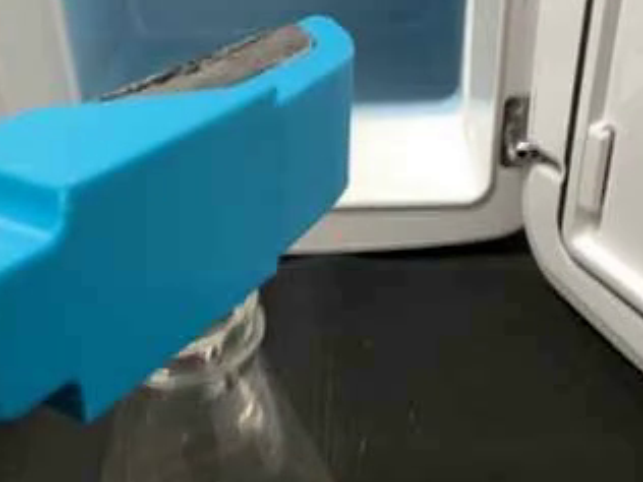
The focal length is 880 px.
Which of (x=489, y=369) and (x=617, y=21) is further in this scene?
(x=489, y=369)

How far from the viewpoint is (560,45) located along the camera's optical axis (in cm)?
33.5

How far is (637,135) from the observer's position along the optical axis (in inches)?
12.43

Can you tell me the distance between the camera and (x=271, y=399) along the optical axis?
0.243 metres

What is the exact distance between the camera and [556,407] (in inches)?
13.30

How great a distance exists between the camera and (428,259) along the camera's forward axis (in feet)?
1.370

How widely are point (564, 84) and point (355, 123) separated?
5.94 inches

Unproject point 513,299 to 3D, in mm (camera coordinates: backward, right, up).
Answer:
(-391, 84, -26)

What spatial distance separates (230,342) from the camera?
217mm

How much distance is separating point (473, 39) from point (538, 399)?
18.1 centimetres

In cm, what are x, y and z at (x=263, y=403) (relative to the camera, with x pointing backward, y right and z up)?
(-23.7, -1.5, -4.3)

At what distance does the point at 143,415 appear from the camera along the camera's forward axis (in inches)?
8.99

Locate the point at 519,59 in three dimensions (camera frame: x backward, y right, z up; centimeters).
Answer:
(-36.5, 8.2, 7.5)

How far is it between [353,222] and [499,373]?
3.93 inches

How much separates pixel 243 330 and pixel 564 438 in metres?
0.158

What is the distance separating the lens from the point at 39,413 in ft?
1.140

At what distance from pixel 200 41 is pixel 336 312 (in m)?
0.259

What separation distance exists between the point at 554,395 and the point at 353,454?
82 millimetres

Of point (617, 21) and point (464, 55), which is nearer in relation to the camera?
point (617, 21)

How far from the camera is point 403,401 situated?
0.344 m

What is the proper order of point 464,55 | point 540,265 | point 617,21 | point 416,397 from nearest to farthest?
point 617,21 → point 416,397 → point 540,265 → point 464,55

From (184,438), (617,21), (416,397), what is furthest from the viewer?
(416,397)

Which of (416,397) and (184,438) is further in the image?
(416,397)
